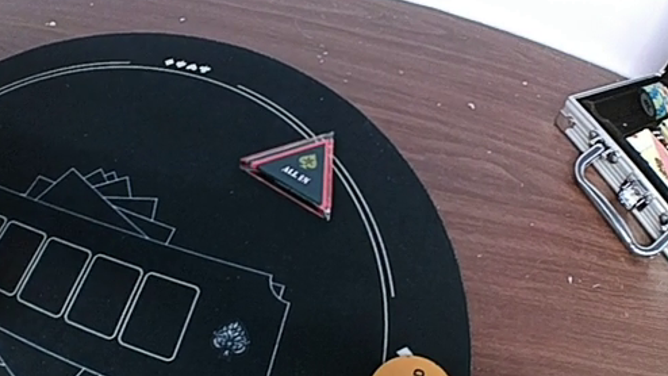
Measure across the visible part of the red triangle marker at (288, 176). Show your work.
Physical size ≈ 5.2 cm
Edges: (253, 176), (333, 176)
Size in the image = 333 - 253 = 80 px
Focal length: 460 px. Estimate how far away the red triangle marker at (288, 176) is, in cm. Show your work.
Depth = focal length * physical size / size in the image = 460 * 5.2 / 80 = 29.9 cm
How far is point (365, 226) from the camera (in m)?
0.287
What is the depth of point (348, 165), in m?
0.316
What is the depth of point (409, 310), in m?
0.256
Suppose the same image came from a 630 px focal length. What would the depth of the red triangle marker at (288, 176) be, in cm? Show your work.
Depth = focal length * physical size / size in the image = 630 * 5.2 / 80 = 41.0 cm
